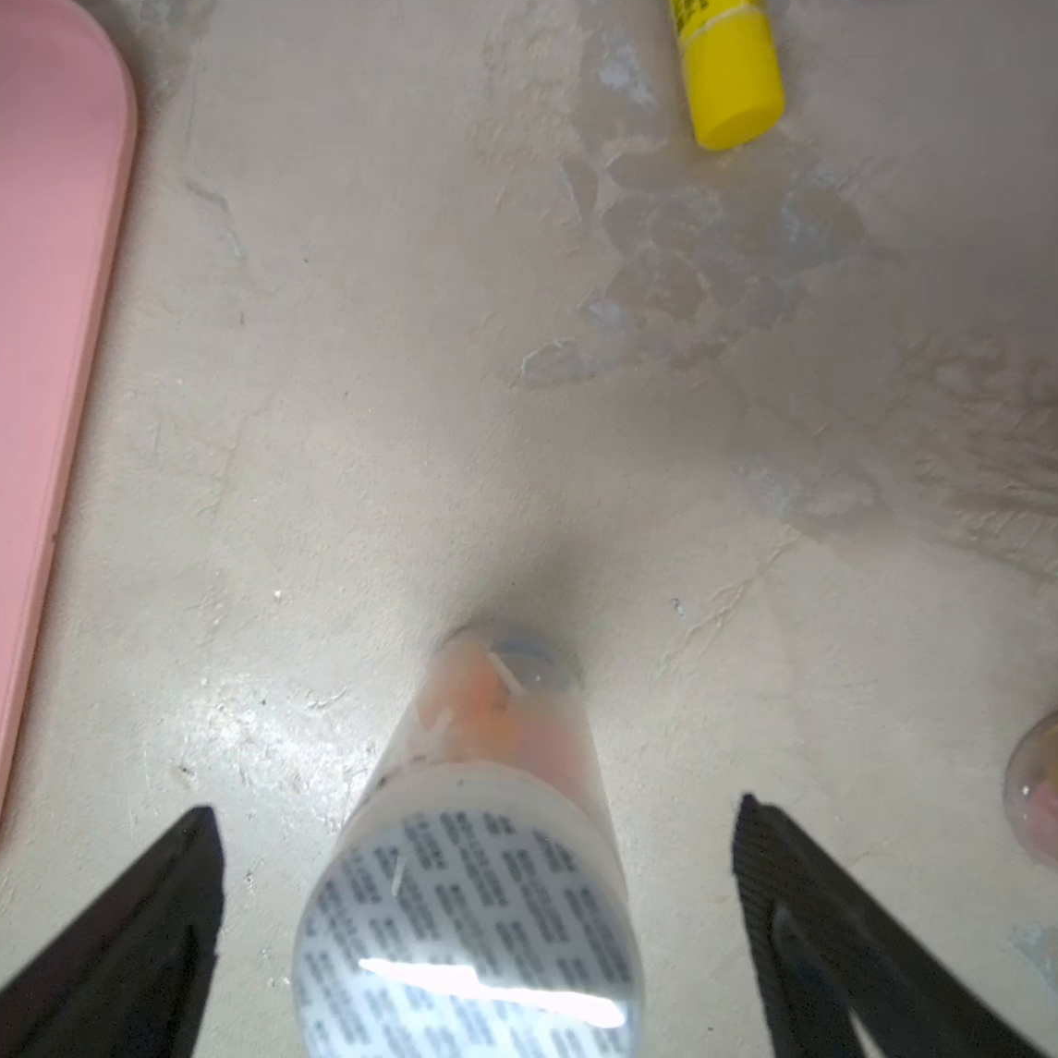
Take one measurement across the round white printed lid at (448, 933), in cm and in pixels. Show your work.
True size ≈ 5.1 cm
Edges: (298, 933), (630, 933)
Size in pixels = 630 - 298 = 332 px
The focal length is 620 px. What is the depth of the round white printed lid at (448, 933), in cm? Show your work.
Distance = focal length · true size / size in pixels = 620 · 5.1 / 332 = 9.5 cm
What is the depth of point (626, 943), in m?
0.10
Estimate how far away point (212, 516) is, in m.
0.22
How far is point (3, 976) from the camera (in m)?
0.23
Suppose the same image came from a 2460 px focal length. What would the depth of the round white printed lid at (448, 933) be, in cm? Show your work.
Distance = focal length · true size / size in pixels = 2460 · 5.1 / 332 = 37.8 cm
